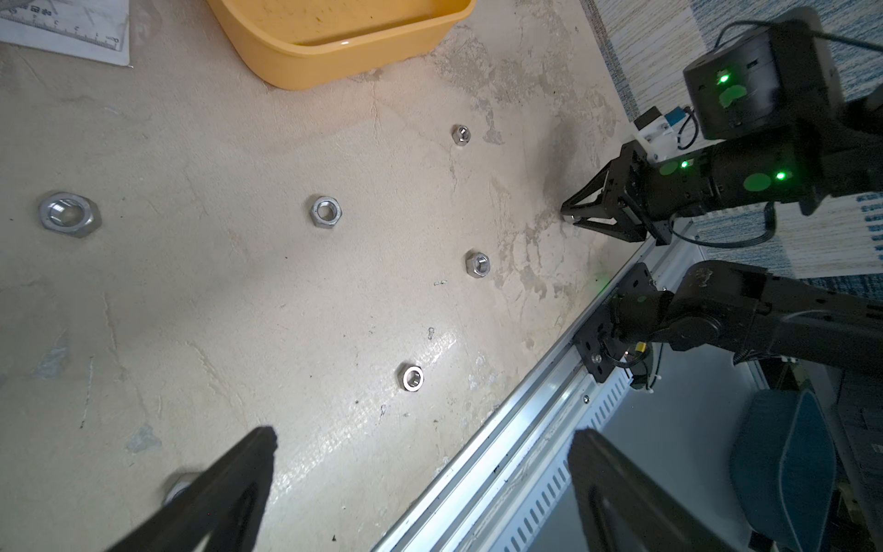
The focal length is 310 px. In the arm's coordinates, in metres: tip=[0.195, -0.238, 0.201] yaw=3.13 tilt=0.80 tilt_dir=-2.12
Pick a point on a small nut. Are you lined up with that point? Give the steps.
Small nut: at (476, 261)
Going straight down, the gripper lands at: (324, 374)
Gap right in the image ≈ 0.154 m
Gap up in the image ≈ 0.104 m
Image right, in the arm's axes = (cos(yaw), sin(yaw)) = (cos(3.13), sin(3.13)) = (-1.000, 0.012)
Image up, in the arm's axes = (-sin(yaw), cos(yaw)) = (-0.012, -1.000)
Move = gap right × image right + gap up × image up = 0.154 × (-1.000, 0.012) + 0.104 × (-0.012, -1.000) = (-0.155, -0.102) m
New position = tip + move = (0.195, -0.238) + (-0.155, -0.102) = (0.040, -0.340) m
Length of the move = √((-0.155)² + (-0.102)²) = 0.186 m
Lined up (within 0.02 m)? 0.186 ≥ 0.02, so no
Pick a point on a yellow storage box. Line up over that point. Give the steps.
Yellow storage box: at (351, 25)
Going straight down, the gripper lands at: (324, 374)
Gap right in the image ≈ 0.004 m
Gap up in the image ≈ 0.307 m
Image right, in the arm's axes = (cos(yaw), sin(yaw)) = (cos(3.13), sin(3.13)) = (-1.000, 0.012)
Image up, in the arm's axes = (-sin(yaw), cos(yaw)) = (-0.012, -1.000)
Move = gap right × image right + gap up × image up = 0.004 × (-1.000, 0.012) + 0.307 × (-0.012, -1.000) = (-0.008, -0.307) m
New position = tip + move = (0.195, -0.238) + (-0.008, -0.307) = (0.187, -0.545) m
Length of the move = √((-0.008)² + (-0.307)²) = 0.307 m
Lined up before the move (within 0.02 m)? 0.307 ≥ 0.02, so no
